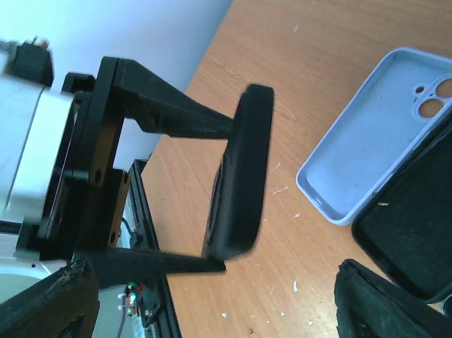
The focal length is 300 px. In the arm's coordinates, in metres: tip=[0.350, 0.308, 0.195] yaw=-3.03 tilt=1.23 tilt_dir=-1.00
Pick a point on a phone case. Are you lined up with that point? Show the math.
Phone case: pixel (387, 118)
Where the gripper would land if it went straight down: (431, 302)
Error right in the image ≈ 0.017 m (measured in the arm's xy plane; from this camera angle, the point appears left of the landing spot)
Error up in the image ≈ 0.140 m
Image right, in the arm's axes = (cos(yaw), sin(yaw)) = (cos(-3.03), sin(-3.03)) = (-0.994, -0.111)
Image up, in the arm's axes = (-sin(yaw), cos(yaw)) = (0.111, -0.994)
Move = error right · image right + error up · image up = 0.017 · (-0.994, -0.111) + 0.140 · (0.111, -0.994) = (-0.001, -0.141) m
New position = tip + move = (0.350, 0.308) + (-0.001, -0.141) = (0.349, 0.167) m
Distance to move = √((-0.001)² + (-0.141)²) = 0.141 m
Lined up (within 0.02 m)? 0.141 ≥ 0.02, so no
